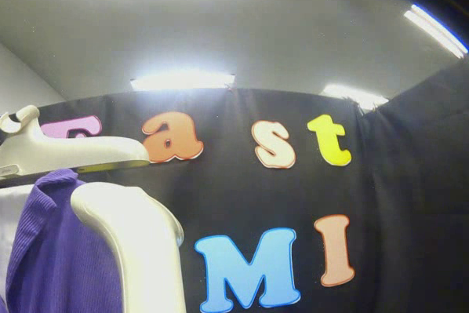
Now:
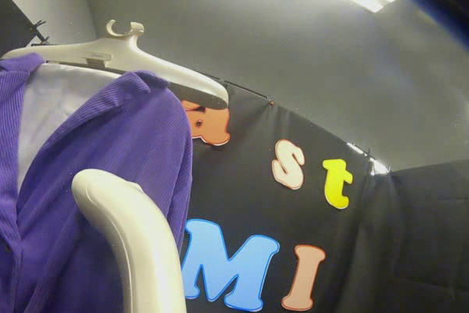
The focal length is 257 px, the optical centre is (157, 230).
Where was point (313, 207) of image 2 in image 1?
[315, 176]
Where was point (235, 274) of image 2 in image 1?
[261, 274]
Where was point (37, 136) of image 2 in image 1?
[1, 271]
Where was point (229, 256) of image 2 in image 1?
[248, 261]
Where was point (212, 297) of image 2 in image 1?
[246, 304]
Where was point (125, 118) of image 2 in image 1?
[54, 236]
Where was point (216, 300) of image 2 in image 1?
[252, 305]
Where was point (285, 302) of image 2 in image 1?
[325, 280]
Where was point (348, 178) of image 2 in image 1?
[339, 130]
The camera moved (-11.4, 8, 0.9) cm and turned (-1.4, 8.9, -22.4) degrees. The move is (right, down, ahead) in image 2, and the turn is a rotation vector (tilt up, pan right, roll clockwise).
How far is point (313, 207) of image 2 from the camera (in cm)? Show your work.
Same point in image 1: (315, 176)
Lens distortion: too large to triangulate
Depth ≈ 90.8 cm
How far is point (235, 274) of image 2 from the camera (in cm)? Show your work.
Same point in image 1: (261, 274)
Lens distortion: too large to triangulate
Depth ≈ 85.2 cm
